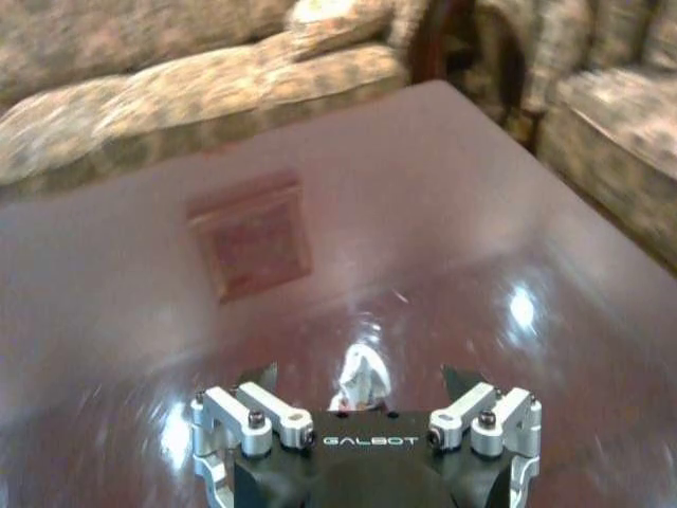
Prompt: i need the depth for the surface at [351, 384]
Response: ~15.3 in

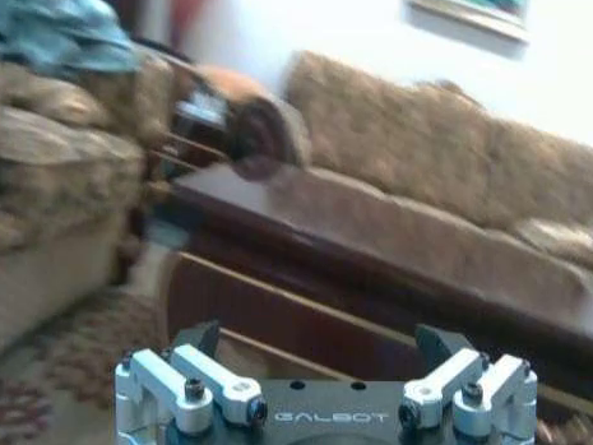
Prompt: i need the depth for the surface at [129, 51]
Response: ~56.7 in

